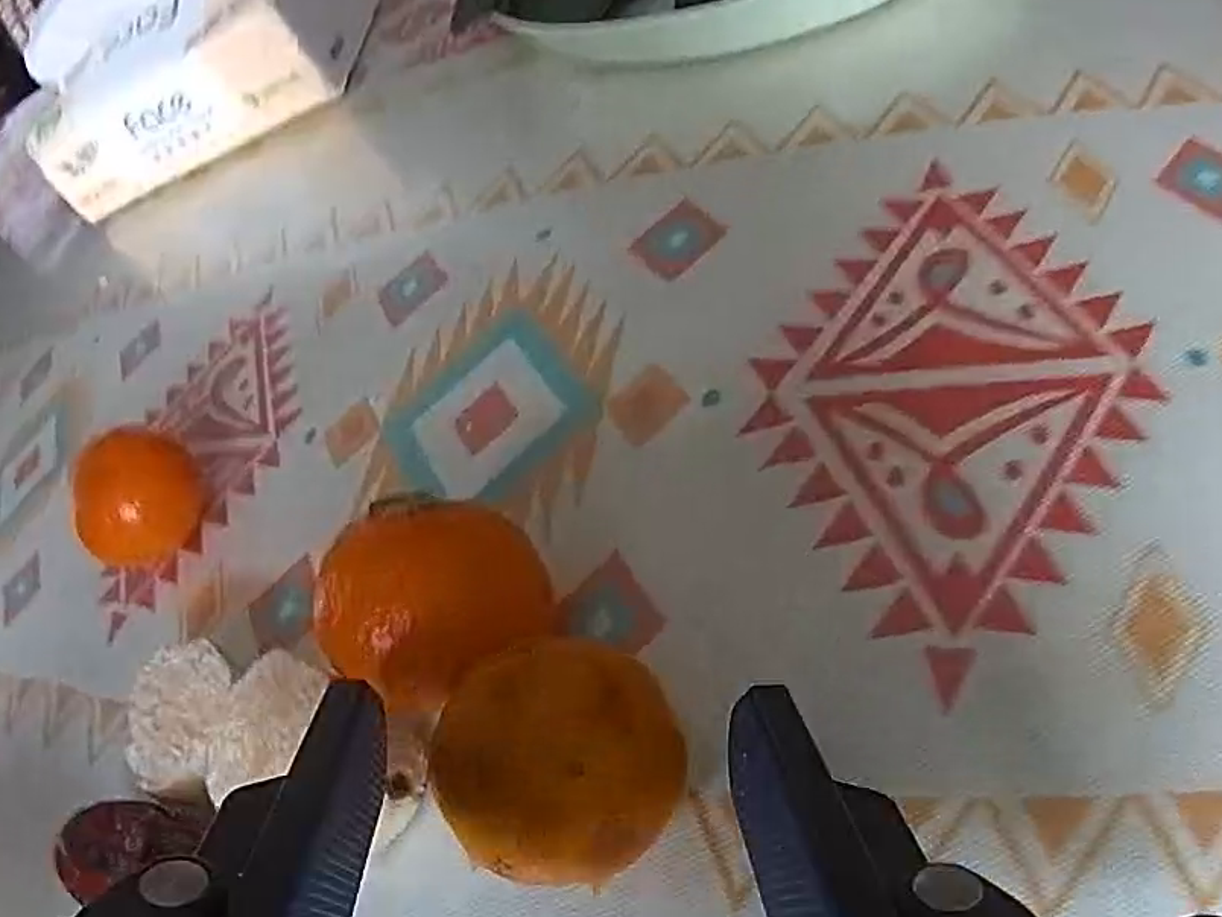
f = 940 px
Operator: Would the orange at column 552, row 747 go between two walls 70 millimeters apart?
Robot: Yes.
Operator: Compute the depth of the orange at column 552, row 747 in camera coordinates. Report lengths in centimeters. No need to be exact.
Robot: 11 centimeters from the camera.
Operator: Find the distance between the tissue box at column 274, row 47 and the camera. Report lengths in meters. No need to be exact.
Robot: I'd estimate 0.30 meters.
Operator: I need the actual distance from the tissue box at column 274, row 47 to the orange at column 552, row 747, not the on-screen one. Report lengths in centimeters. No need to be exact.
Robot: roughly 28 centimeters
